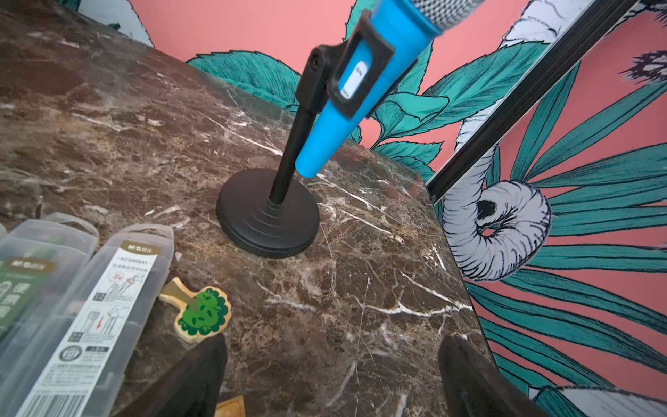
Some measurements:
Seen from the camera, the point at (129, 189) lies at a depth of 214 mm.
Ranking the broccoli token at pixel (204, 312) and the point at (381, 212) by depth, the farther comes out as the point at (381, 212).
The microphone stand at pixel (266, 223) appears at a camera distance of 234 mm.
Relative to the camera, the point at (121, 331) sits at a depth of 144 mm.
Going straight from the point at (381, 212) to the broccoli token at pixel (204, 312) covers 264 mm.
